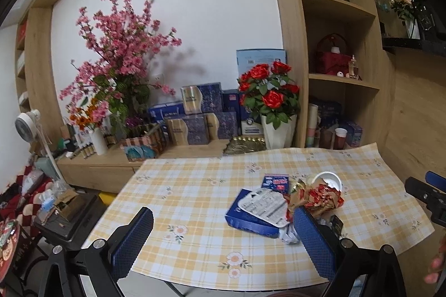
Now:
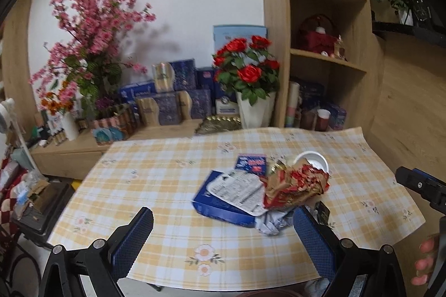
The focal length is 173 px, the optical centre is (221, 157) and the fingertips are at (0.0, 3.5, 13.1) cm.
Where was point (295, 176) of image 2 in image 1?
[313, 194]
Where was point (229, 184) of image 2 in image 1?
[257, 201]
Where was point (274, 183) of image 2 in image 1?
[295, 200]
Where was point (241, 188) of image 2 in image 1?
[267, 204]
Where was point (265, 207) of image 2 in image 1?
[288, 220]
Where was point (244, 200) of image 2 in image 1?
[270, 214]
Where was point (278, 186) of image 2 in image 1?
[298, 203]
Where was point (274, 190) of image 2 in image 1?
[295, 206]
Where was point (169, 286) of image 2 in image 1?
[203, 287]
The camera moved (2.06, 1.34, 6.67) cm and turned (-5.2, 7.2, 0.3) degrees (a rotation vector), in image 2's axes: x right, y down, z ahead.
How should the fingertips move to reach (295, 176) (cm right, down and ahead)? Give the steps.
Same point in image 1: (313, 194)
Lens distortion: too large to triangulate
Estimated depth ≈ 27.2 cm
Right of the camera ≈ 12.6 cm
Down from the camera ≈ 3.2 cm
From the fingertips = (right, down, depth) - fingertips = (12.6, 3.2, 27.2) - (0.0, 3.5, 13.1) = (12.6, -0.3, 14.1) cm
Between the fingers? no
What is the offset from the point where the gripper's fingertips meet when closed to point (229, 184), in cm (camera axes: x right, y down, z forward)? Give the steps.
Same point in image 1: (257, 201)
Lens distortion: small
Without the rotation = (257, 201) rotated by (5.2, -7.2, -0.3) degrees = (235, 184)
Shift in x = 235 - 229 = 6 px, too small to triangulate
Estimated depth ≈ 39.7 cm
Right of the camera = (x - centre x) · depth / focal length = (229 - 221) · 39.7 / 173 = 1.8 cm
Down from the camera = (y - centre y) · depth / focal length = (184 - 157) · 39.7 / 173 = 6.2 cm
From the fingertips = (right, down, depth) - fingertips = (1.8, 6.2, 39.7) - (0.0, 3.5, 13.1) = (1.8, 2.7, 26.6) cm
Between the fingers? no
